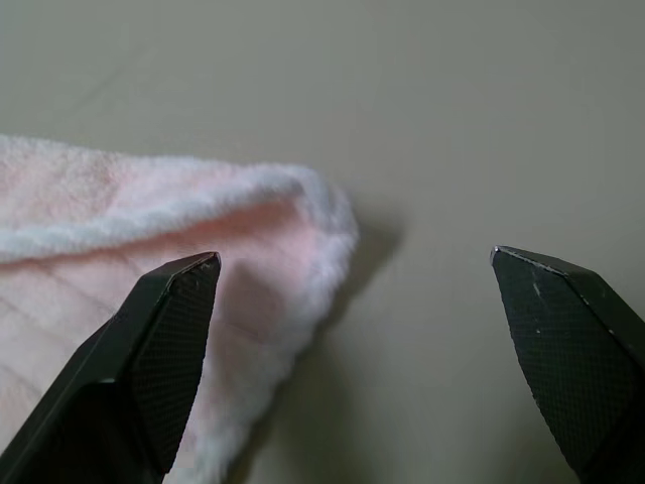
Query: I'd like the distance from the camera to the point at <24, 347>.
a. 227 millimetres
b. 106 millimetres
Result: b
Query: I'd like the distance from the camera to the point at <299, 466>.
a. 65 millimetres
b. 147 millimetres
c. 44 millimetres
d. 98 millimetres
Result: d
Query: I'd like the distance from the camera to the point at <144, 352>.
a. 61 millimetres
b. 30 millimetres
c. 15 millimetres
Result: a
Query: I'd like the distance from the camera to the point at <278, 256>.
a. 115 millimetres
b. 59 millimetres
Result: a
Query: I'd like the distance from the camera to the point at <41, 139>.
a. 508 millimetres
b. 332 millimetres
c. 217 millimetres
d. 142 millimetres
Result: d
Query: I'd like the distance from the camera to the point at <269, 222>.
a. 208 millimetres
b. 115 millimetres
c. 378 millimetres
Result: b
